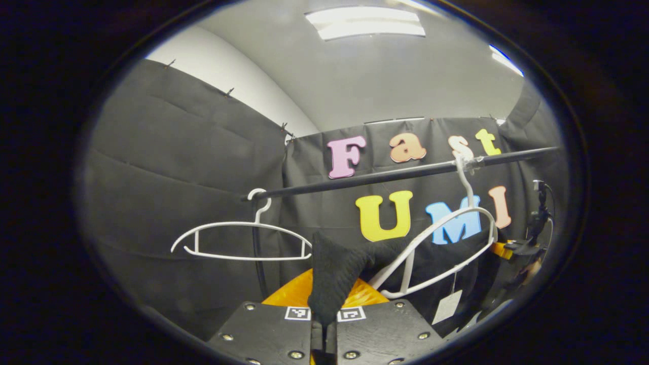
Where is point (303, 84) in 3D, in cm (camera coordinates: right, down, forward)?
(-29.3, -164.4, 192.7)

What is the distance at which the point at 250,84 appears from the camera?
1.346 metres

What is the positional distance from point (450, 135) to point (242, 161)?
135.0cm

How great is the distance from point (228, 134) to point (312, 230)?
0.832m

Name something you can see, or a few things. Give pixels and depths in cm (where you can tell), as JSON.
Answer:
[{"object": "white hanger", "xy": [436, 248]}, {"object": "paper tag", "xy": [446, 307]}, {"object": "black rail", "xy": [400, 175], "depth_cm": 23.2}]

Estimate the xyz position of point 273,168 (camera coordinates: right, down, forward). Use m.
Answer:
(-0.359, -0.128, 1.093)

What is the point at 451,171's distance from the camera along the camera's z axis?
0.195m

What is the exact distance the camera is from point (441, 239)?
637mm

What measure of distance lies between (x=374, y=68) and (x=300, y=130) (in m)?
1.483

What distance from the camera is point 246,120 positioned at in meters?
0.968

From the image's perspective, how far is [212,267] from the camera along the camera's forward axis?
0.531 meters

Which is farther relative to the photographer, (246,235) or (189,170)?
(246,235)

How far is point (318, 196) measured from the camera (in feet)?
3.323

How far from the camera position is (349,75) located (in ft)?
5.662

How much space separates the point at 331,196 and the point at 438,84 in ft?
7.989

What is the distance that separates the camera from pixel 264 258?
353 millimetres

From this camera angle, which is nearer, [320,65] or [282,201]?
[282,201]

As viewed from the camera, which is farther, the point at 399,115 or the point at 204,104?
the point at 399,115
